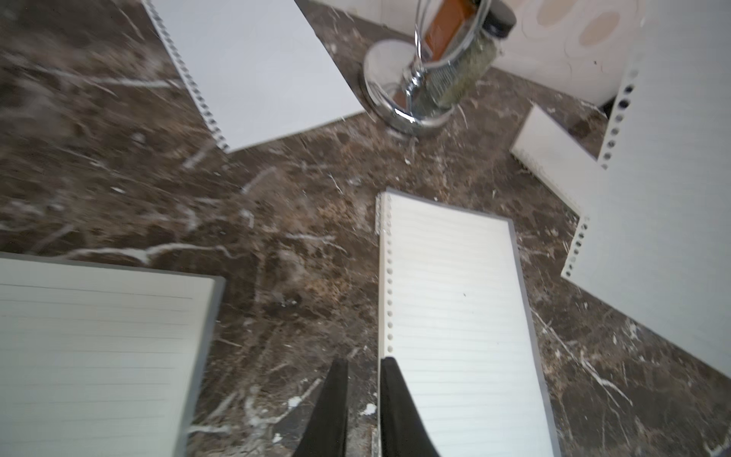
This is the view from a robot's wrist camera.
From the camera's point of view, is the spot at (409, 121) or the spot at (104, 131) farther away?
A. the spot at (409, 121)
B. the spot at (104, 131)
A.

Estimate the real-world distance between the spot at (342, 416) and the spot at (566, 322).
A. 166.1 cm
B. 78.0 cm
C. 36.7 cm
C.

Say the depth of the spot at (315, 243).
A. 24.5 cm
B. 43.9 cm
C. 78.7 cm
A.

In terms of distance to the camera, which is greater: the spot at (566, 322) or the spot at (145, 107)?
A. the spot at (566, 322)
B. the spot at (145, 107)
A.

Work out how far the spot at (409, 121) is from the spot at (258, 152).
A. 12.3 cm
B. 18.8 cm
B.

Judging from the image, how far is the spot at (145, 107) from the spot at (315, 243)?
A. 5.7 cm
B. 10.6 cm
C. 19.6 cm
C.

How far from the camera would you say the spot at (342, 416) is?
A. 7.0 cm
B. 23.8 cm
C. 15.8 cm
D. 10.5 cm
A.

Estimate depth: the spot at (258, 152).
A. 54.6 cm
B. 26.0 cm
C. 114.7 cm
B.

